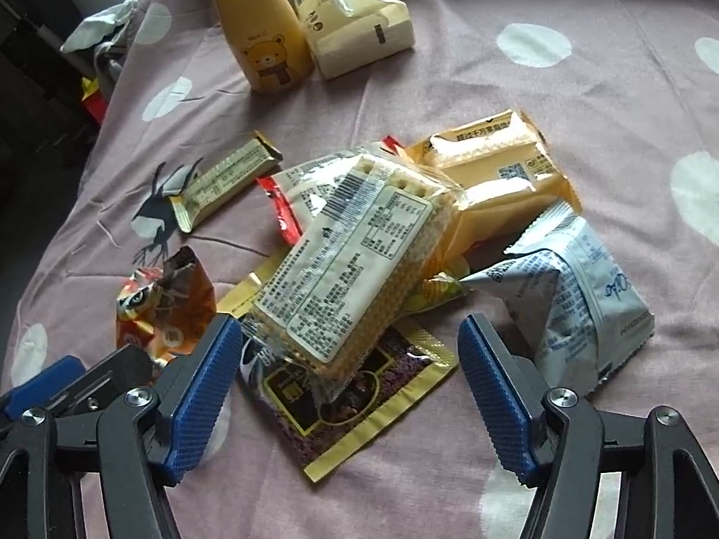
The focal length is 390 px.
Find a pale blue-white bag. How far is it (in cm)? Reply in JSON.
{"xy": [575, 296], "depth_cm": 13.0}
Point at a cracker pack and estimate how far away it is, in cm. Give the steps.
Pixel: (353, 252)
Endpoints: (291, 354), (423, 171)
Apparent span = √((423 − 291)² + (354 − 171)²) = 226 px
True span ≈ 10.3 cm
Depth = focal length × true span / apparent span = 390 × 10.3 / 226 = 17.8 cm
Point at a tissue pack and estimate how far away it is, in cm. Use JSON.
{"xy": [360, 30], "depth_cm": 30.2}
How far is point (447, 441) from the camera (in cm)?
15.1
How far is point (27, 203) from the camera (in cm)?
134.6
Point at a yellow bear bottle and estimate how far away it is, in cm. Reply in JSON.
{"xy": [258, 30], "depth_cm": 30.1}
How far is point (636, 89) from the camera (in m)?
0.224
